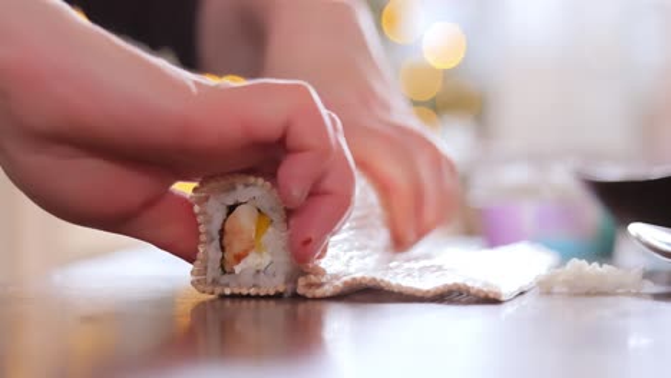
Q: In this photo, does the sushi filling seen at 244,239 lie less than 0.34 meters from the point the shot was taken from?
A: nope
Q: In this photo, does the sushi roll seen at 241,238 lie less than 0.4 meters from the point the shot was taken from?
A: nope
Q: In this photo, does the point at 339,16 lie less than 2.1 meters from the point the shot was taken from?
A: yep
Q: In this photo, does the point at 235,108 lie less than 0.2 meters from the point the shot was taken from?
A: nope
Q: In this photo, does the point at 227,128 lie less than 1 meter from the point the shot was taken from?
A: yep
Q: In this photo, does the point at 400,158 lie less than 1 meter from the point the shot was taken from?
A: yep
